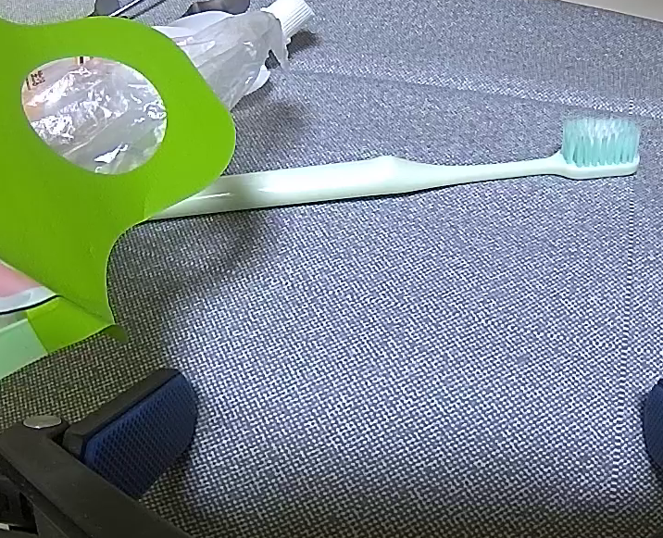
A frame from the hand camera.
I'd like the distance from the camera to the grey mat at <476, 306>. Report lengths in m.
Roughly 0.169 metres.

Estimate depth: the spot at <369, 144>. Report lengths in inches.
I'd say 8.7 inches.

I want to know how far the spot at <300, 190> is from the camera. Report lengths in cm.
Somewhere near 20.4 centimetres.

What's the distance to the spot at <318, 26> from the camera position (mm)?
Around 285 millimetres.

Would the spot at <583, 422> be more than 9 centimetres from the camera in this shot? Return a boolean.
True

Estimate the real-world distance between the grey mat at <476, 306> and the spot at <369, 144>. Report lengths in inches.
I'd say 3.0 inches.

